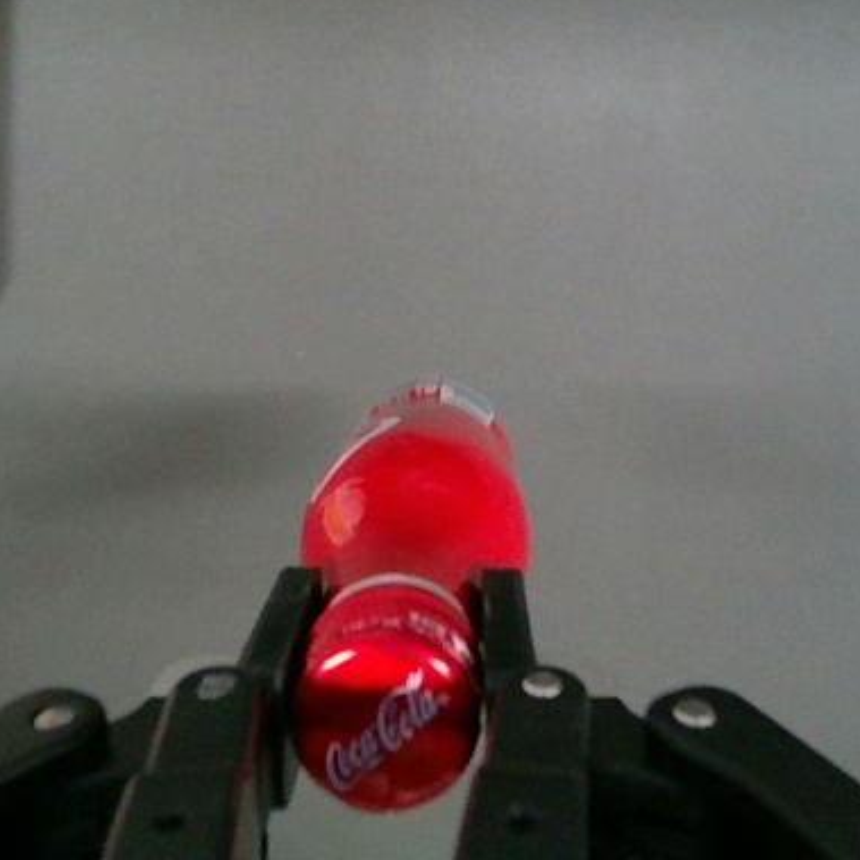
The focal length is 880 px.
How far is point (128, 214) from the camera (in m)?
0.483
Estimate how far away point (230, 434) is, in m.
0.512
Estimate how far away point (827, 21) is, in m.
0.513
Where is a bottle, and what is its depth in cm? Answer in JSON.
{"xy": [416, 509], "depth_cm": 16.8}
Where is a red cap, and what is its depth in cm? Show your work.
Pixel: (384, 706)
Endpoints: (388, 577), (388, 808)
Size in the image = 808 - 577 = 231 px
True size ≈ 3.1 cm
Depth = focal length × true size / size in the image = 880 × 3.1 / 231 = 11.8 cm
